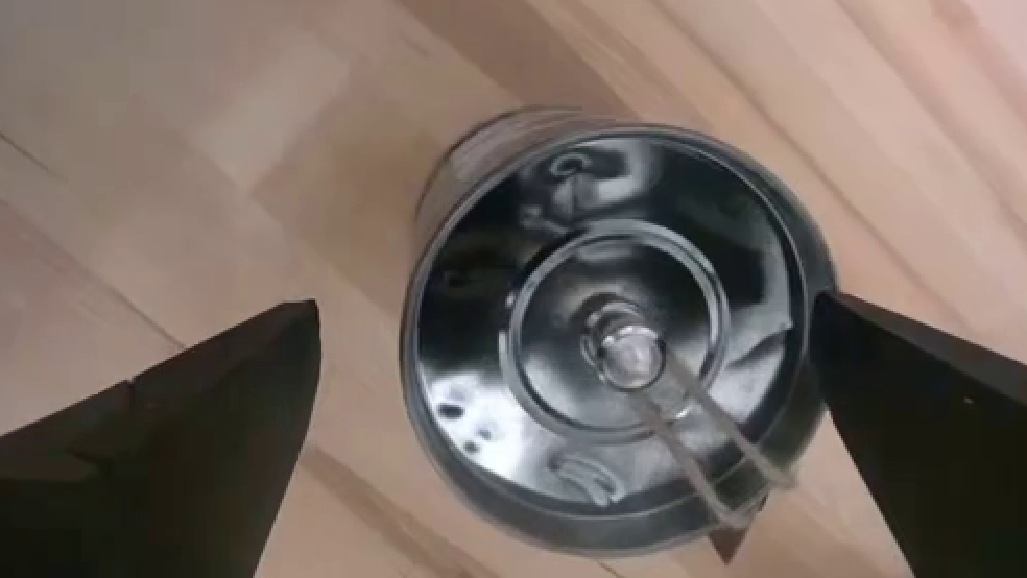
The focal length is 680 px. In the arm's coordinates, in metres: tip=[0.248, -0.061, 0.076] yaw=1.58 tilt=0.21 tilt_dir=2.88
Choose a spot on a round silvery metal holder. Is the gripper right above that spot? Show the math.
Round silvery metal holder: at (614, 339)
Going straight down, the gripper lands at: (567, 303)
Gap right in the image ≈ 0.007 m
Gap up in the image ≈ -0.005 m
Image right, in the arm's axes = (cos(yaw), sin(yaw)) = (cos(1.58), sin(1.58)) = (-0.009, 1.000)
Image up, in the arm's axes = (-sin(yaw), cos(yaw)) = (-1.000, -0.009)
Move = gap right × image right + gap up × image up = 0.007 × (-0.009, 1.000) + (-0.005) × (-1.000, -0.009) = (0.005, 0.007) m
New position = tip + move = (0.248, -0.061) + (0.005, 0.007) = (0.253, -0.054) m
Length of the move = √(0.005² + 0.007²) = 0.009 m
Lined up (within 0.02 m)? 0.009 < 0.02, so yes
